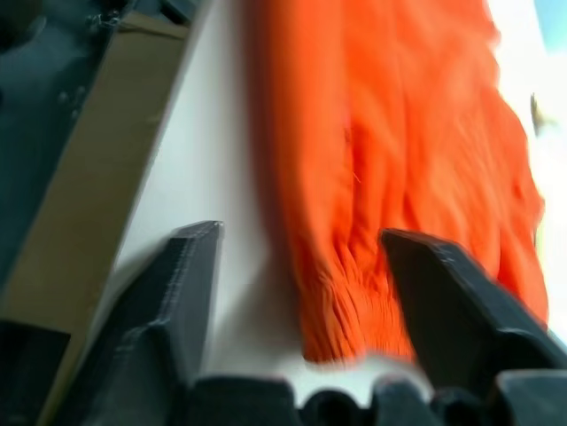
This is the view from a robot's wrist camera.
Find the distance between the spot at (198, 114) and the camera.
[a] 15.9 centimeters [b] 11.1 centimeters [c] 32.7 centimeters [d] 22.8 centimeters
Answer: [b]
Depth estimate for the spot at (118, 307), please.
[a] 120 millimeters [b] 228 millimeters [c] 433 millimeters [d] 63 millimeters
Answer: [d]
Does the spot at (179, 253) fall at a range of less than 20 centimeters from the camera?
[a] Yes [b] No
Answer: [a]
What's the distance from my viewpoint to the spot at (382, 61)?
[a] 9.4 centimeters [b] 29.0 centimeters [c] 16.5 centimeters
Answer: [c]
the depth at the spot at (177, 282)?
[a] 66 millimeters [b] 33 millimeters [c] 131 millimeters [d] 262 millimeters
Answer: [a]
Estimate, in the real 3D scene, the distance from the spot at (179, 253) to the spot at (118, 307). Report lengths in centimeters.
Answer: 1.7 centimeters
